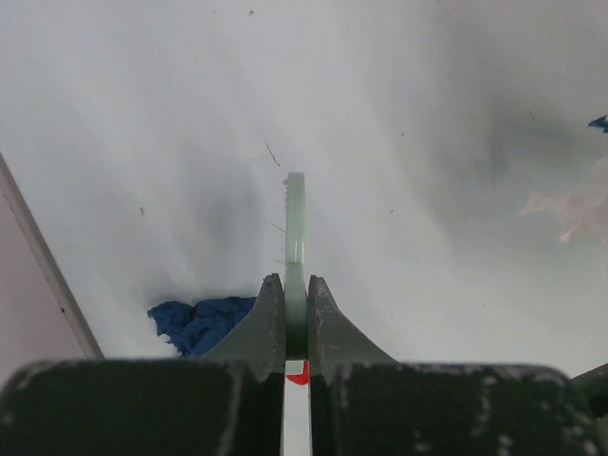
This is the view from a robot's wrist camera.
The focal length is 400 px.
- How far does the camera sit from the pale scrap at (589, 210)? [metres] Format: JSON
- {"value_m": 0.363}
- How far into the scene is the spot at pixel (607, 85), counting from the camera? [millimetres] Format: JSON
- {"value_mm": 356}
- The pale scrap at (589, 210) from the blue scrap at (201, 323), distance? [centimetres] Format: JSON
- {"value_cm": 36.7}
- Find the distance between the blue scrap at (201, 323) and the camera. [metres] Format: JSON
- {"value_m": 0.370}
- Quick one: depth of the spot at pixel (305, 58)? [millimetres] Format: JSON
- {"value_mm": 371}
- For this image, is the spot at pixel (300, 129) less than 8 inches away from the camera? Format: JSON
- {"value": false}
